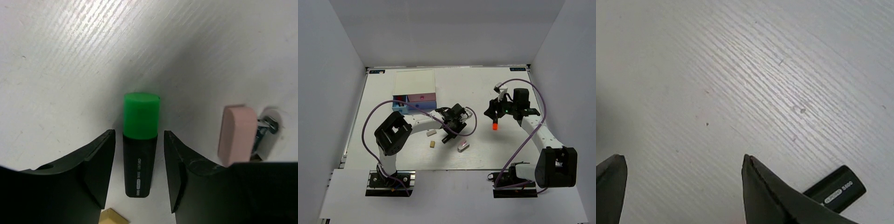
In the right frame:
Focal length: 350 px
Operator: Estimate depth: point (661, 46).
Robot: 11.3 inches
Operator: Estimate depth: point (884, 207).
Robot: 10.2 inches
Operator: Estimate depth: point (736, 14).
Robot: 11.3 inches
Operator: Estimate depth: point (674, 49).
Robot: 11.2 inches
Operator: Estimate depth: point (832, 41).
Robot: 11.0 inches
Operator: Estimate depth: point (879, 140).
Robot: 10.5 inches
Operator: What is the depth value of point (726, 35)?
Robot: 11.2 inches
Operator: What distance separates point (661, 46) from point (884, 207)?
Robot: 8.3 inches
